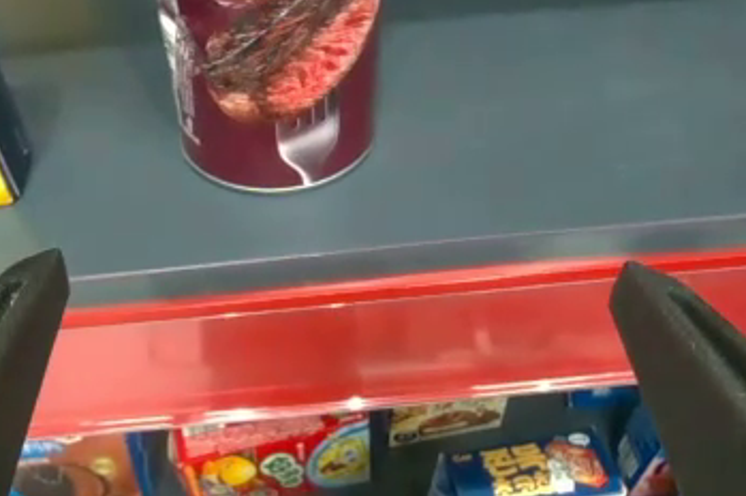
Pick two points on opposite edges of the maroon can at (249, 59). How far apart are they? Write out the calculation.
Real size ≈ 5.9 cm
Opposite edges: (169, 59), (377, 59)
Size in the image = 377 - 169 = 208 px
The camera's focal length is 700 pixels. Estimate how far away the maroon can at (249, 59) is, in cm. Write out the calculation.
Distance = focal length × real size / size in the image = 700 × 5.9 / 208 = 19.9 cm
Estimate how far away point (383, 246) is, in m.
0.198
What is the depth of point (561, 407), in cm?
59.4
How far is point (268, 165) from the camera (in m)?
0.210
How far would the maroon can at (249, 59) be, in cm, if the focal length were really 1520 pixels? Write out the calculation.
Distance = focal length × real size / size in the image = 1520 × 5.9 / 208 = 43.1 cm
